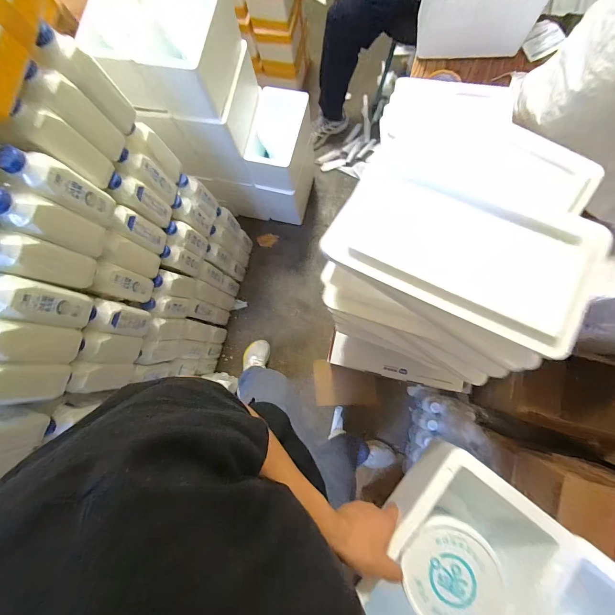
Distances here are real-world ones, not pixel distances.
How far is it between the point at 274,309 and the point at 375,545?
1105 mm

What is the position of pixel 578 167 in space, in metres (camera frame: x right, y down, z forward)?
(0.402, -0.207, 0.447)

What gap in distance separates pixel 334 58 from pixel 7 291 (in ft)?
4.45

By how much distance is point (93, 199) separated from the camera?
60.1cm

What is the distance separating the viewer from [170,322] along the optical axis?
927 millimetres

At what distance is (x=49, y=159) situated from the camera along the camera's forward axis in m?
0.53

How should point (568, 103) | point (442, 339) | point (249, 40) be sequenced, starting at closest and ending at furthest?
1. point (442, 339)
2. point (568, 103)
3. point (249, 40)

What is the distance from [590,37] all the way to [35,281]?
1.11m

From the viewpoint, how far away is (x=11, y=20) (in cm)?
45.7

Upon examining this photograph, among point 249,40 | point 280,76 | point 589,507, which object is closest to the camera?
point 589,507

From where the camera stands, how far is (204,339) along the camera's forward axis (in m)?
1.20

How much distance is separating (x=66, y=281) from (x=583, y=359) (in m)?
1.54

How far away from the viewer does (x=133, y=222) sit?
732 millimetres

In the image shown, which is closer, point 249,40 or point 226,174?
point 226,174

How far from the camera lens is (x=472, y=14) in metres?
0.75

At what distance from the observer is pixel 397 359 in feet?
2.29

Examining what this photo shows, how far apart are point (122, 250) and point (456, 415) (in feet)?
3.90

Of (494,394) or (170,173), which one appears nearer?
(170,173)

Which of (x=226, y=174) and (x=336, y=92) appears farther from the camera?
(x=336, y=92)

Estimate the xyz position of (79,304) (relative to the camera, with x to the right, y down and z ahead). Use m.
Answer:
(-0.456, -0.006, 0.603)

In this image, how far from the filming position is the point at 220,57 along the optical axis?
0.79m

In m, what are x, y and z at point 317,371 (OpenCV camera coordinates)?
(0.044, 0.286, 1.340)

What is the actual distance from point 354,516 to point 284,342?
3.372ft
